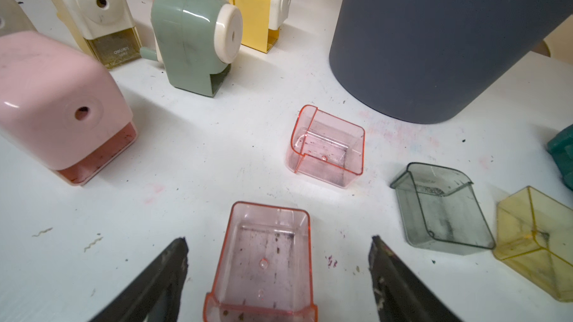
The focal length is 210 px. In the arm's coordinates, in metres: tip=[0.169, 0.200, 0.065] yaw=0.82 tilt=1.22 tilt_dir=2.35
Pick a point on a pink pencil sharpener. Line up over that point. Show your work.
Pink pencil sharpener: at (47, 94)
Spot straight below the gripper: (269, 282)
Gap right in the picture ≈ -0.130 m
Gap up in the picture ≈ 0.065 m
Picture right, in the arm's axes = (cos(yaw), sin(yaw)) = (cos(0.82), sin(0.82)) = (0.682, 0.731)
Picture up, in the arm's axes = (-sin(yaw), cos(yaw)) = (-0.731, 0.682)
Move = gap right · picture right + gap up · picture up = -0.130 · (0.682, 0.731) + 0.065 · (-0.731, 0.682) = (-0.136, -0.051) m
Goal = tip + move = (0.169, 0.200) + (-0.136, -0.051) = (0.033, 0.149) m
Distance to move = √((-0.136)² + (-0.051)²) = 0.145 m
Lined up before the move (within 0.02 m)? 0.145 ≥ 0.02, so no
